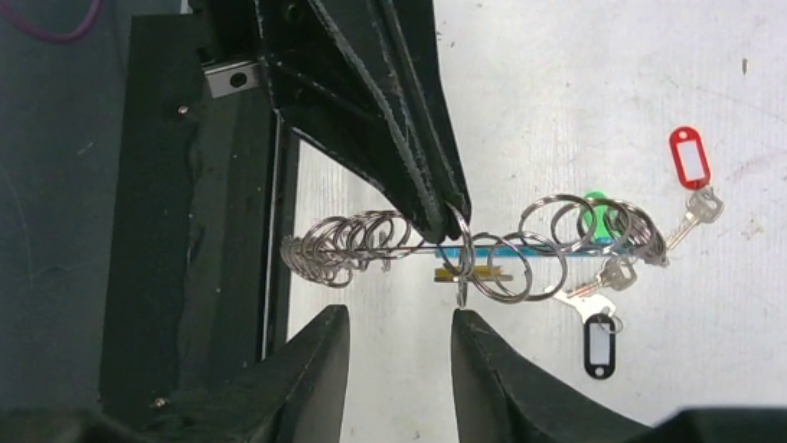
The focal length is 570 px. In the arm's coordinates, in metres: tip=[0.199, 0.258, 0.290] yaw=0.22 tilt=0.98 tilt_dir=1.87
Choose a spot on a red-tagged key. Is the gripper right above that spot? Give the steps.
Red-tagged key: pixel (694, 172)
Where the gripper would land: (448, 317)
Gap right in the picture ≈ 0.184 m
Gap up in the picture ≈ 0.108 m
Picture right, in the arm's axes = (cos(yaw), sin(yaw)) = (cos(0.22), sin(0.22)) = (0.976, 0.218)
Picture up, in the arm's axes = (-sin(yaw), cos(yaw)) = (-0.218, 0.976)
Move = gap right * picture right + gap up * picture up = 0.184 * (0.976, 0.218) + 0.108 * (-0.218, 0.976) = (0.156, 0.146) m
New position = tip + move = (0.199, 0.258) + (0.156, 0.146) = (0.355, 0.404) m
Distance to move = sqrt(0.156^2 + 0.146^2) = 0.214 m
Lined up (within 0.02 m)? 0.214 >= 0.02, so no
